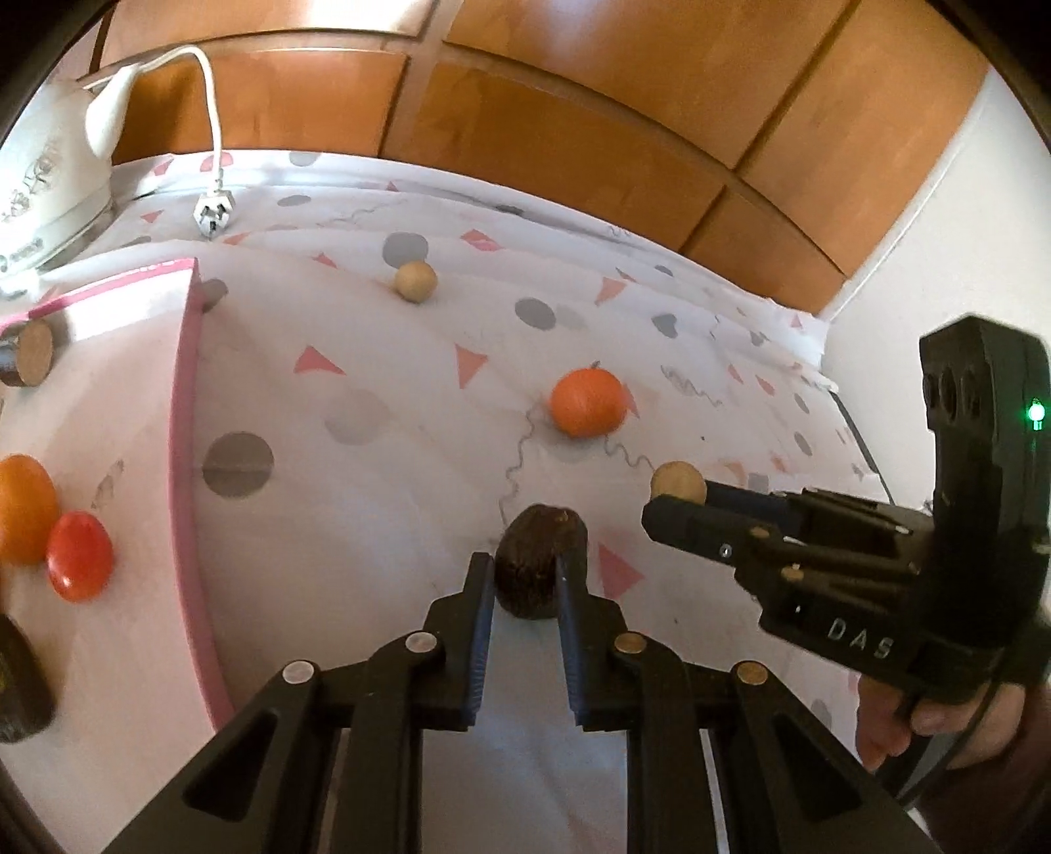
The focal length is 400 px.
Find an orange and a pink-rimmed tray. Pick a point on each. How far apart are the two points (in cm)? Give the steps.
Orange: at (586, 403), depth: about 19.8 cm
Pink-rimmed tray: at (184, 421), depth: about 11.2 cm
Offset in the image plane: about 16.0 cm
Depth offset = 19.8 - 11.2 = 8.6 cm
Total distance = sqrt(offset in the image plane^2 + depth offset^2) = sqrt(16.0^2 + 8.6^2) = 18.2 cm
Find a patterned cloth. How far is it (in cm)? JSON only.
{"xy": [395, 460], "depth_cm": 16.0}
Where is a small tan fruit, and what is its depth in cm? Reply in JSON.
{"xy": [675, 481], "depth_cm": 15.4}
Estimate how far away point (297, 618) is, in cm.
10.9
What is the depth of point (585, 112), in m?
0.294
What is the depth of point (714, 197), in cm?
38.9
